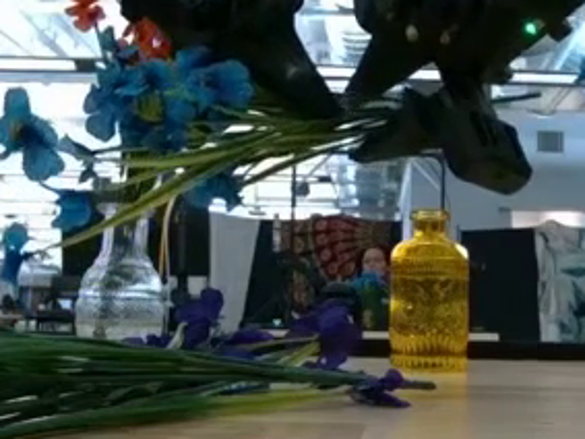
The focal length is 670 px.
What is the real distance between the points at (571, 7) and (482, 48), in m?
0.049
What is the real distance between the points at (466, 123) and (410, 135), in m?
0.070
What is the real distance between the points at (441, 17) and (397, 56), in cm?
12.1
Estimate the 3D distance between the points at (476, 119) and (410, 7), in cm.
6.4
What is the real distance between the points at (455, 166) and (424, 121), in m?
0.043
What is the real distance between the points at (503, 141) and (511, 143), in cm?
0.8
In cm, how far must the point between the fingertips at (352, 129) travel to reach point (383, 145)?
4.1
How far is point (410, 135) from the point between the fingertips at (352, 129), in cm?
5.4
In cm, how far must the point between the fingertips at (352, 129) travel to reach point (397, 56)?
5.4
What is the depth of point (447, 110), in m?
0.344
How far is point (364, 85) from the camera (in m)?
0.439
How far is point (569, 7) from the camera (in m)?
0.346
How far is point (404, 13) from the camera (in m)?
0.312
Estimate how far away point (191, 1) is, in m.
0.381
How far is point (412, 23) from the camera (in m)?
0.309
